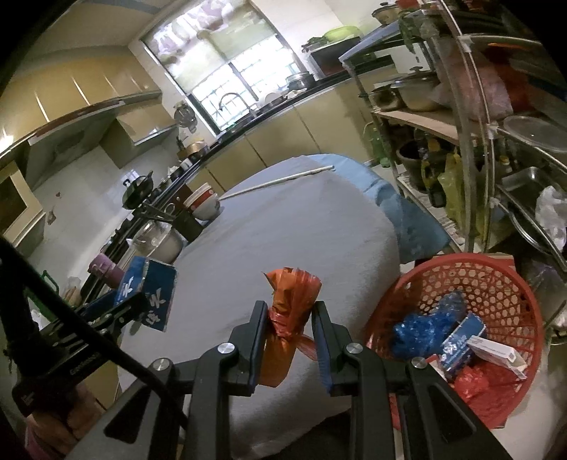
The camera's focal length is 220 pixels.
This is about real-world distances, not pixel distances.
**Question:** Length of the straight line joining pixel x=201, y=341 and pixel x=235, y=109?
**Answer:** 2.33 m

**Question:** Can you tell how far pixel x=252, y=81 is from the camera?
**Answer:** 1.72 m

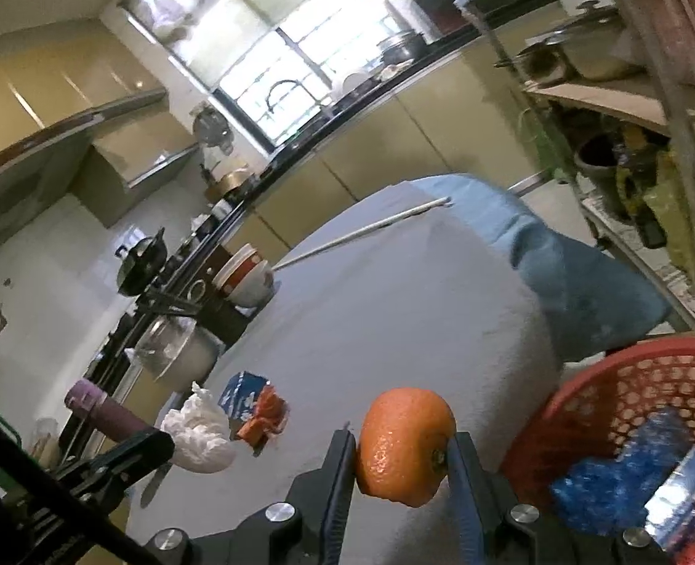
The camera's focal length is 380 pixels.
**Question:** Length of the straight line joining pixel x=345, y=485 and pixel x=348, y=166?
**Answer:** 1.66 m

**Question:** Can you tell how far pixel x=612, y=351 is from the camera?
**Answer:** 0.34 m

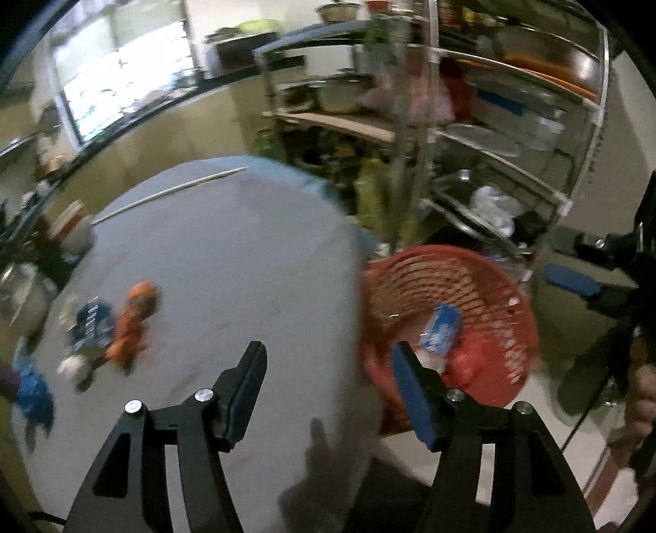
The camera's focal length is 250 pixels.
**Question:** Length of the straight line joining pixel x=183, y=121 and pixel x=375, y=386?
**Answer:** 1.58 m

**Question:** Can you tell how far pixel x=292, y=70 is from the camera?
**Answer:** 1.19 m

